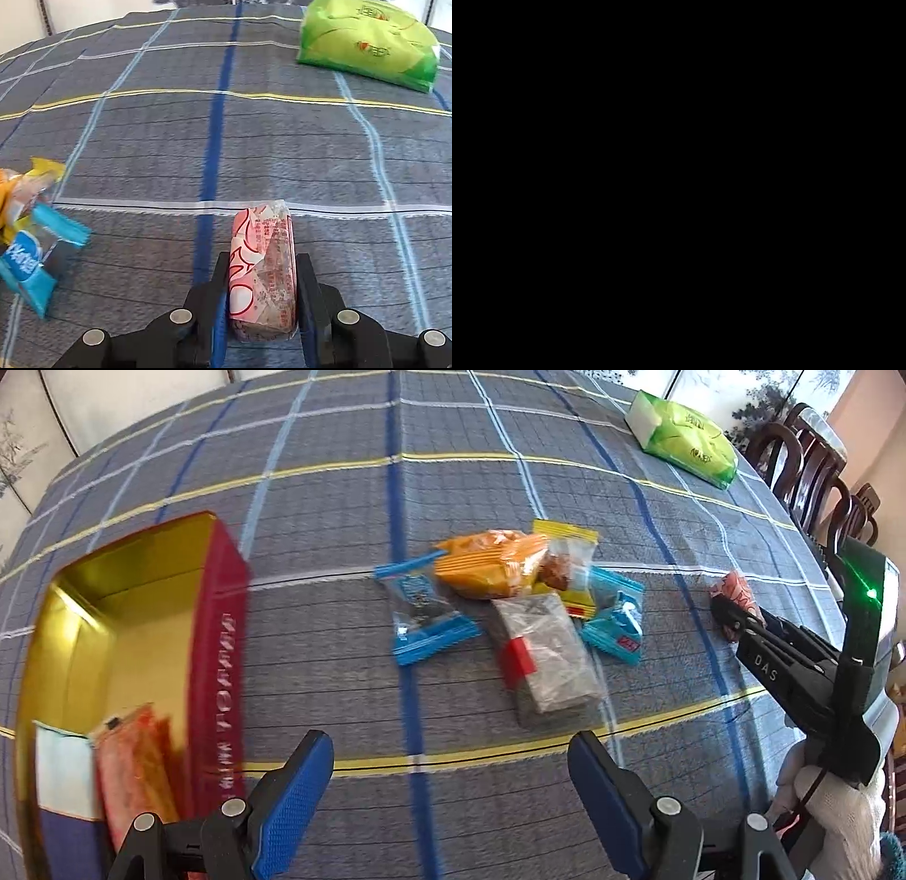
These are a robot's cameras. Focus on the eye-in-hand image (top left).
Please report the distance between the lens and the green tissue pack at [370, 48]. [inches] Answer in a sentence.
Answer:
The green tissue pack at [370, 48] sits 8.3 in from the camera.
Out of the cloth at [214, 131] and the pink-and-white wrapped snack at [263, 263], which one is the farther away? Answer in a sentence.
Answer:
Of the pair the cloth at [214, 131] and the pink-and-white wrapped snack at [263, 263], the one farther out is the cloth.
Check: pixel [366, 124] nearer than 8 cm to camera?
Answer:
No.
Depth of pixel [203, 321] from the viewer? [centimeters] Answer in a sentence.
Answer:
Looking through the camera, pixel [203, 321] is about 7.7 cm away.
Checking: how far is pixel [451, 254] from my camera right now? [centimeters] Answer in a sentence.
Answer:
From the lens, pixel [451, 254] is about 11.9 cm away.
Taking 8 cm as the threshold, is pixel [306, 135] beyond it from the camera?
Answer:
Yes.
